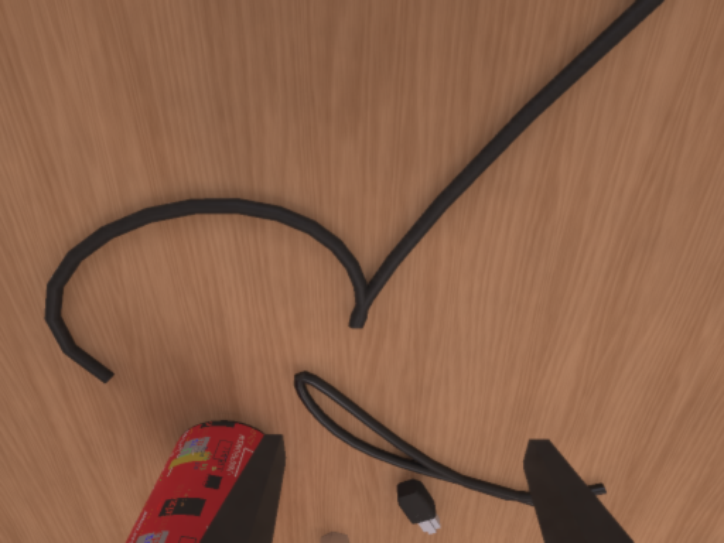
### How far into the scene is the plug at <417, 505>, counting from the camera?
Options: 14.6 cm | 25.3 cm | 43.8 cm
25.3 cm

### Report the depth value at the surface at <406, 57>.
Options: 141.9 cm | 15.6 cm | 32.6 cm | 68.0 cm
15.6 cm

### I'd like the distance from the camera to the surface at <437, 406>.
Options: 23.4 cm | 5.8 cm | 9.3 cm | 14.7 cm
23.4 cm

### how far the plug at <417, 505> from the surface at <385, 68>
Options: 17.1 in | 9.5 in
9.5 in

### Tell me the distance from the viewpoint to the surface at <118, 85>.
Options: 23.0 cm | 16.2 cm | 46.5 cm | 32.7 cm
16.2 cm

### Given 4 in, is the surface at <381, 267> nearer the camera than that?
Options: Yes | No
No

